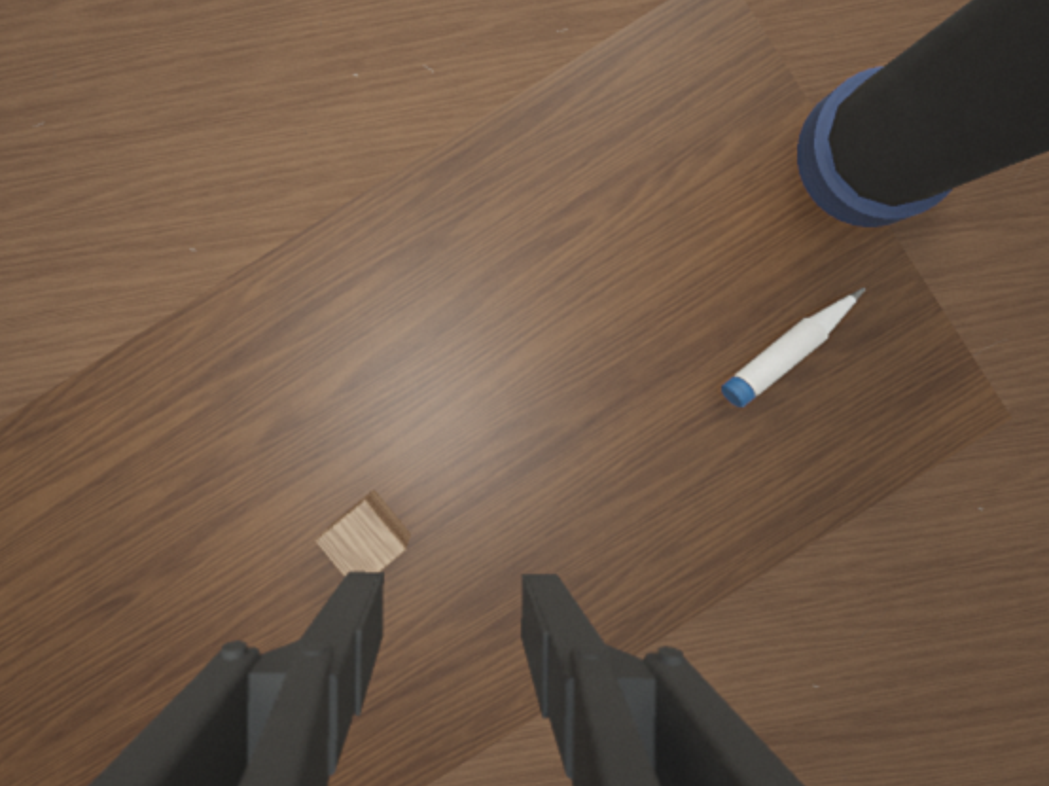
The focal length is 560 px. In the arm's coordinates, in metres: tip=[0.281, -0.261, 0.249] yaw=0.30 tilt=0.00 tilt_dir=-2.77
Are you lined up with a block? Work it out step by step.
Block: at (364, 536)
Going straight down, the gripper lands at: (454, 489)
Offset right in the image ~ -0.049 m
Offset up in the image ~ -0.020 m
Image right, in the arm's axes = (cos(yaw), sin(yaw)) = (cos(0.30), sin(0.30)) = (0.955, 0.296)
Image up, in the arm's axes = (-sin(yaw), cos(yaw)) = (-0.296, 0.955)
Move = offset right * image right + offset up * image up = -0.049 * (0.955, 0.296) + (-0.020) * (-0.296, 0.955) = (-0.041, -0.034) m
Goal = tip + move = (0.281, -0.261) + (-0.041, -0.034) = (0.240, -0.295) m
Distance to move = sqrt((-0.041)**2 + (-0.034)**2) = 0.053 m
Lined up (within 0.02 m)? 0.053 >= 0.02, so no
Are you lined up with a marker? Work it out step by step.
Marker: at (784, 353)
Going straight down, the gripper lands at: (454, 489)
Offset right in the image ~ 0.192 m
Offset up in the image ~ 0.086 m
Image right, in the arm's axes = (cos(yaw), sin(yaw)) = (cos(0.30), sin(0.30)) = (0.955, 0.296)
Image up, in the arm's axes = (-sin(yaw), cos(yaw)) = (-0.296, 0.955)
Move = offset right * image right + offset up * image up = 0.192 * (0.955, 0.296) + 0.086 * (-0.296, 0.955) = (0.158, 0.139) m
Goal = tip + move = (0.281, -0.261) + (0.158, 0.139) = (0.439, -0.122) m
Distance to move = sqrt(0.158**2 + 0.139**2) = 0.210 m
Lined up (within 0.02 m)? 0.210 >= 0.02, so no
